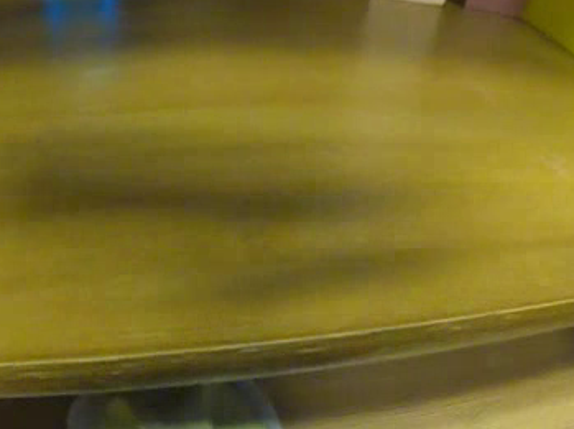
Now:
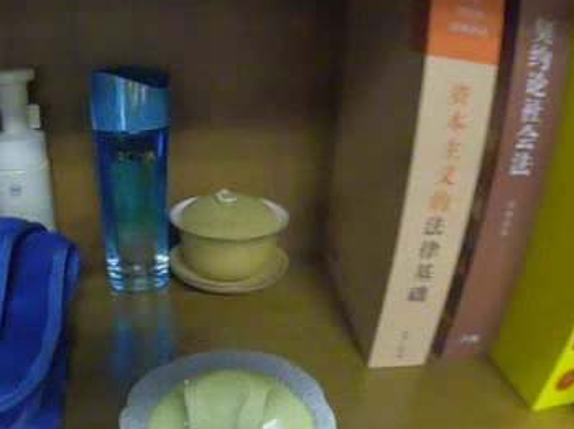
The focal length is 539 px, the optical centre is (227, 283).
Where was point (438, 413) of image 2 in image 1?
[472, 51]
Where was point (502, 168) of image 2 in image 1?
out of view
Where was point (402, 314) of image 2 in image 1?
out of view
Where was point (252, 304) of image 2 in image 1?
out of view
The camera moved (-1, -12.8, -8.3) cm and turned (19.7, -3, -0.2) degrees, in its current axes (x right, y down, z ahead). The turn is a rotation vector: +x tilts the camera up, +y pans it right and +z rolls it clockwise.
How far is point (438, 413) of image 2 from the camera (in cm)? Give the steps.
Same point in image 1: (472, 51)
Lens distortion: too large to triangulate
Estimated depth ≈ 28.8 cm
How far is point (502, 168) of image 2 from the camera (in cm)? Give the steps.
Same point in image 1: out of view, so can't triangulate
Estimated depth ≈ 25.9 cm
